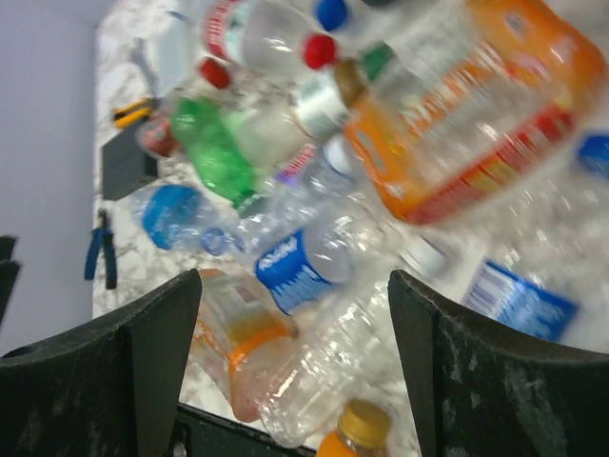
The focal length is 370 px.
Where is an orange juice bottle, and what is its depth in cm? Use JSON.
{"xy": [242, 335], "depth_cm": 33.1}
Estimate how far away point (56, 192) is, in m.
0.738
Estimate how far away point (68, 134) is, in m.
0.766
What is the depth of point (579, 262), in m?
0.236
